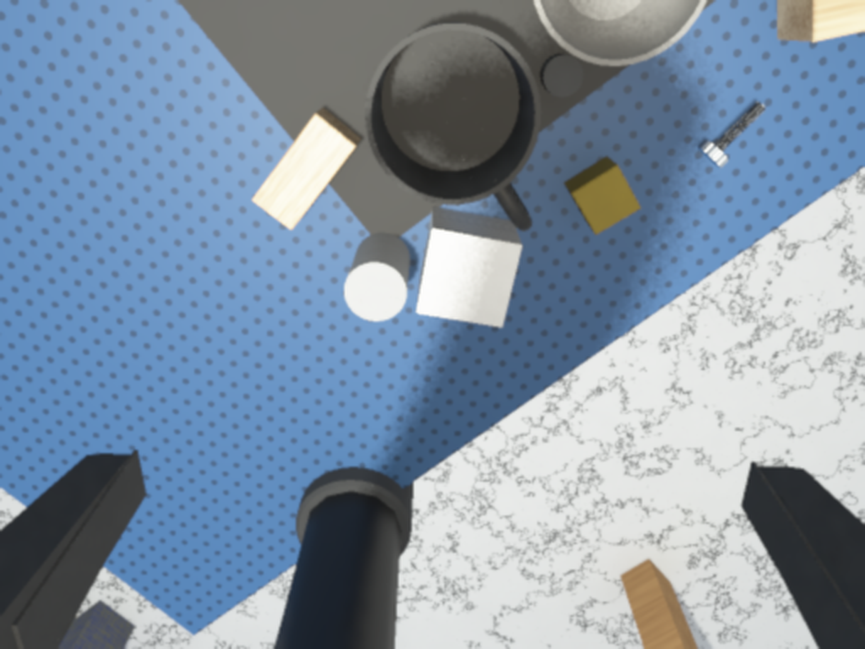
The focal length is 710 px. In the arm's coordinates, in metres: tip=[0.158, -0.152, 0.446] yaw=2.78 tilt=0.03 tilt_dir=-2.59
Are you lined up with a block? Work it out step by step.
Block: pixel (468, 267)
Where the gripper would land: (437, 135)
Error right in the picture ~ 0.020 m
Error up in the picture ~ -0.069 m
Picture right, in the arm's axes = (cos(yaw), sin(yaw)) = (cos(2.78), sin(2.78)) = (-0.935, 0.354)
Picture up, in the arm's axes = (-sin(yaw), cos(yaw)) = (-0.354, -0.935)
Move = error right * picture right + error up * picture up = 0.020 * (-0.935, 0.354) + (-0.069) * (-0.354, -0.935) = (0.006, 0.072) m
Target = tip + move = (0.158, -0.152) + (0.006, 0.072) = (0.164, -0.080) m
Length of the move = sqrt(0.006**2 + 0.072**2) = 0.072 m
Lined up (within 0.02 m)? 0.072 >= 0.02, so no
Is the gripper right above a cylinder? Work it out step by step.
Cylinder: pixel (379, 278)
Where the gripper would land: (437, 135)
Error right in the picture ~ -0.033 m
Error up in the picture ~ -0.073 m
Picture right, in the arm's axes = (cos(yaw), sin(yaw)) = (cos(2.78), sin(2.78)) = (-0.935, 0.354)
Picture up, in the arm's axes = (-sin(yaw), cos(yaw)) = (-0.354, -0.935)
Move = error right * picture right + error up * picture up = -0.033 * (-0.935, 0.354) + (-0.073) * (-0.354, -0.935) = (0.057, 0.057) m
Target = tip + move = (0.158, -0.152) + (0.057, 0.057) = (0.215, -0.095) m
Length of the move = sqrt(0.057**2 + 0.057**2) = 0.081 m
Lined up (within 0.02 m)? 0.081 >= 0.02, so no
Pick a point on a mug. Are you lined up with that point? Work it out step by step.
Mug: pixel (455, 117)
Where the gripper would land: (437, 135)
Error right in the picture ~ 0.011 m
Error up in the picture ~ 0.011 m
Picture right, in the arm's axes = (cos(yaw), sin(yaw)) = (cos(2.78), sin(2.78)) = (-0.935, 0.354)
Picture up, in the arm's axes = (-sin(yaw), cos(yaw)) = (-0.354, -0.935)
Move = error right * picture right + error up * picture up = 0.011 * (-0.935, 0.354) + 0.011 * (-0.354, -0.935) = (-0.014, -0.006) m
Target = tip + move = (0.158, -0.152) + (-0.014, -0.006) = (0.144, -0.158) m
Length of the move = sqrt((-0.014)**2 + (-0.006)**2) = 0.015 m
Lined up (within 0.02 m)? 0.015 < 0.02, so yes
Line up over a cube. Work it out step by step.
Cube: pixel (602, 195)
Where the gripper would land: (437, 135)
Error right in the picture ~ 0.100 m
Error up in the picture ~ -0.030 m
Picture right, in the arm's axes = (cos(yaw), sin(yaw)) = (cos(2.78), sin(2.78)) = (-0.935, 0.354)
Picture up, in the arm's axes = (-sin(yaw), cos(yaw)) = (-0.354, -0.935)
Move = error right * picture right + error up * picture up = 0.100 * (-0.935, 0.354) + (-0.030) * (-0.354, -0.935) = (-0.083, 0.063) m
Target = tip + move = (0.158, -0.152) + (-0.083, 0.063) = (0.075, -0.089) m
Length of the move = sqrt((-0.083)**2 + 0.063**2) = 0.104 m
Lined up before the move (within 0.02 m)? 0.104 >= 0.02, so no
